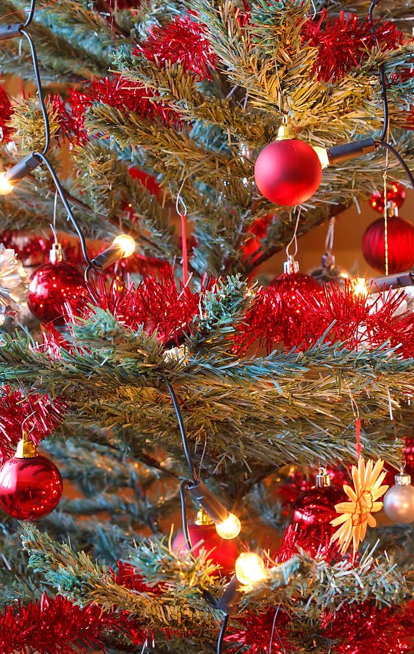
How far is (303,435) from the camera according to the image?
62cm

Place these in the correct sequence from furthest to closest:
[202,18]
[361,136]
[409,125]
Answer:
[361,136], [409,125], [202,18]

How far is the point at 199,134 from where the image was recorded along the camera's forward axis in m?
0.75

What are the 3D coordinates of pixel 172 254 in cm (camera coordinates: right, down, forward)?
(-4, -8, 80)

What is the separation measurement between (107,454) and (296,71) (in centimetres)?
66

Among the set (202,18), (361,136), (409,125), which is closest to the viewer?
(202,18)

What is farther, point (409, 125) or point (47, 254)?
point (47, 254)

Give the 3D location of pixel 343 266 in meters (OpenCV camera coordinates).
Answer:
(0.27, -0.12, 1.48)

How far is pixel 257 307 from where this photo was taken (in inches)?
22.5

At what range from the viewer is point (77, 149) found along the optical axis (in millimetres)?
684

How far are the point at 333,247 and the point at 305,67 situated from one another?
99cm

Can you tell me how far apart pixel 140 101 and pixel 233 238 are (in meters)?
0.19

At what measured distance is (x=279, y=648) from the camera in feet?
1.77

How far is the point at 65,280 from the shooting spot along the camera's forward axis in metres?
0.64

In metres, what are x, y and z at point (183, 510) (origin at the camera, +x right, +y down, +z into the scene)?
(-0.01, 0.11, 0.45)

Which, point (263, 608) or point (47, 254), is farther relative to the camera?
point (47, 254)

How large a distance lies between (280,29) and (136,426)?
1.05 feet

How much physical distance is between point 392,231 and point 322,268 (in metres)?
0.10

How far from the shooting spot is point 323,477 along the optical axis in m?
0.68

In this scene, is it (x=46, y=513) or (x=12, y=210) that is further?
(x=12, y=210)

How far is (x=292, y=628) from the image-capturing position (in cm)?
55

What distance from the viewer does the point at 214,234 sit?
748mm

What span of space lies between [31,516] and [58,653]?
13 cm
